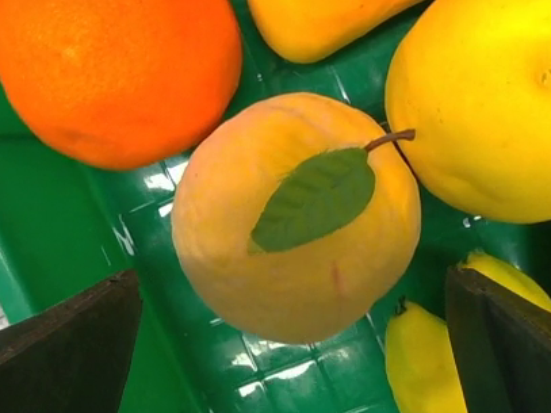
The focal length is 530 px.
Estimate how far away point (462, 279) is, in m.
0.137
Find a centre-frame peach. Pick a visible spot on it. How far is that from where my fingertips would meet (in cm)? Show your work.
Where the fingertips would meet: pixel (294, 284), depth: about 14.9 cm
Centre-frame peach: pixel (271, 280), depth: about 13.7 cm
Ahead = object depth - fingertip depth = 13.7 - 14.9 = -1.2 cm
Right of the fingertips: about -0.6 cm
Down from the fingertips: about -0.3 cm
Distance = sqrt(ahead^2 + right^2 + down^2) = sqrt((-1.2)^2 + (-0.6)^2 + (-0.3)^2) = 1.4 cm
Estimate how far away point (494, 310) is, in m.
0.111
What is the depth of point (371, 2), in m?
0.161
